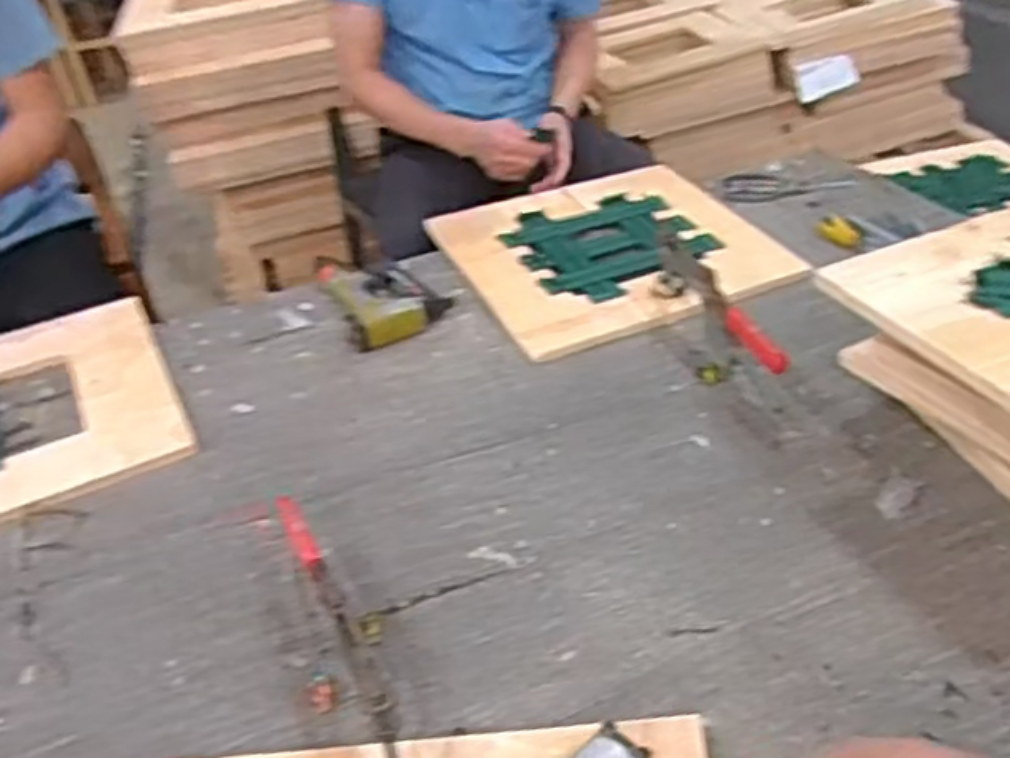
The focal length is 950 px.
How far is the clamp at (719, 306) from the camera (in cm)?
109.6
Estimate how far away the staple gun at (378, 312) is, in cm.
126.2
